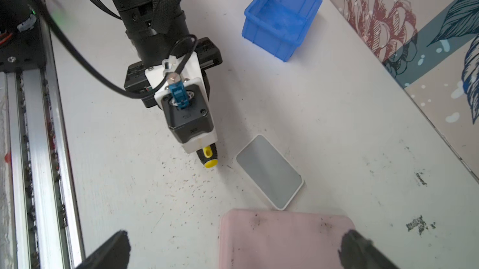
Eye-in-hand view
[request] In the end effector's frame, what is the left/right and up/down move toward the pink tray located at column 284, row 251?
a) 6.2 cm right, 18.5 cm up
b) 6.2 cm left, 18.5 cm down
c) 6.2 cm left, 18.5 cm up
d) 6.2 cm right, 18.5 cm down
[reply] d)
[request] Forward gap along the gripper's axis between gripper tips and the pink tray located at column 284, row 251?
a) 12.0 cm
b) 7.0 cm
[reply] a)
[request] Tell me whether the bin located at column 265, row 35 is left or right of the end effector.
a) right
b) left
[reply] a)
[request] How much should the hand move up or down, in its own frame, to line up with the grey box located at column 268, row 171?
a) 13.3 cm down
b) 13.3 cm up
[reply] a)
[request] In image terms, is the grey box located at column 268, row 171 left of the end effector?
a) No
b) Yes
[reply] a)
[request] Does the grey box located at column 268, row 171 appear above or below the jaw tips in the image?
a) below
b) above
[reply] b)
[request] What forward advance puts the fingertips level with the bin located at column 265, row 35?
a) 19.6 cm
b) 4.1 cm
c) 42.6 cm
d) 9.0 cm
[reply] c)
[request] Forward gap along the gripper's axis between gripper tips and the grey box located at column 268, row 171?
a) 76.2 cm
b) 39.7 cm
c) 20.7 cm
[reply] c)
